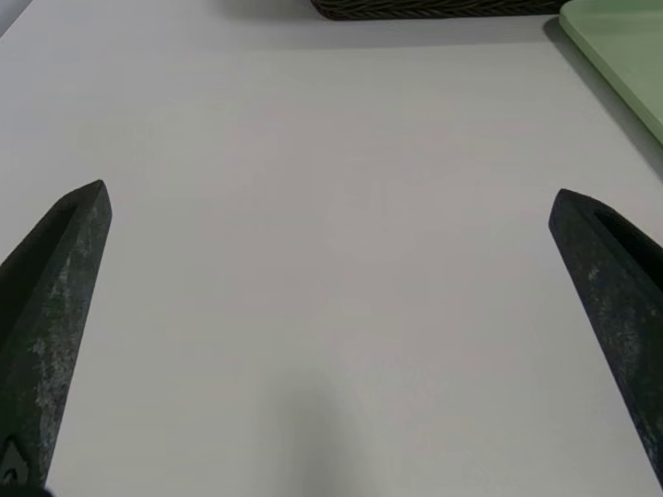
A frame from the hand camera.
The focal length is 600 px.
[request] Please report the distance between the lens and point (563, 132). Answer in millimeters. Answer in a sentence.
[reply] Point (563, 132) sits 339 millimeters from the camera.
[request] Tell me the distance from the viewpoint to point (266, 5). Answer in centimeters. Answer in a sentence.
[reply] The distance between the lens and point (266, 5) is 47.3 centimeters.
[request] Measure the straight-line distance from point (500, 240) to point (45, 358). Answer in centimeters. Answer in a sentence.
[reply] The distance separating point (500, 240) and point (45, 358) is roughly 22.1 centimeters.
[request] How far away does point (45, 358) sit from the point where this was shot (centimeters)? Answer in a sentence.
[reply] In this image, the depth of point (45, 358) is roughly 8.6 centimeters.
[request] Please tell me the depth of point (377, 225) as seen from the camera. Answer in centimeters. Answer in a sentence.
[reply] Point (377, 225) appears at a camera distance of 27.8 centimeters.
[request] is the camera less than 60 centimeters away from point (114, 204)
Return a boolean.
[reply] True
